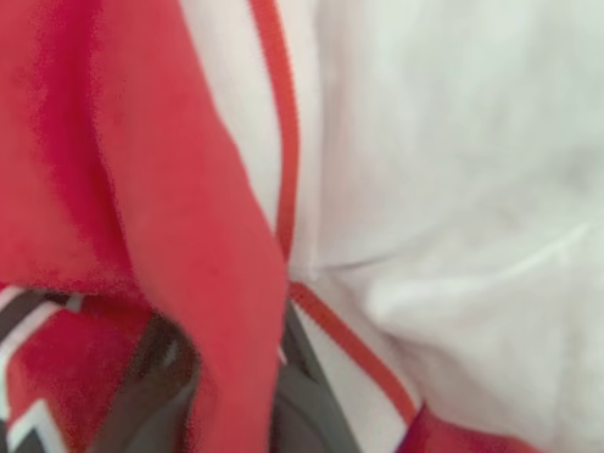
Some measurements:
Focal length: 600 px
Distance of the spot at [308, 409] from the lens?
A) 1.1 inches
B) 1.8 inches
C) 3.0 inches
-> C)
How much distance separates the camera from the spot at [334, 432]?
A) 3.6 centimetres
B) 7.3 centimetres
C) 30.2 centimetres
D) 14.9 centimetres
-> B)
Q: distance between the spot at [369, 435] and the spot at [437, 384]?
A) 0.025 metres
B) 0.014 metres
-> B)
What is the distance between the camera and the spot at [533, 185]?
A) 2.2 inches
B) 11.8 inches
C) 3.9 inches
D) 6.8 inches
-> C)
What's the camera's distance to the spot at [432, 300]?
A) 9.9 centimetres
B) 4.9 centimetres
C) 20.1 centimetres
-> A)
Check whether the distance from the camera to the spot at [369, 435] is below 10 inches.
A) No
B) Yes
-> B)
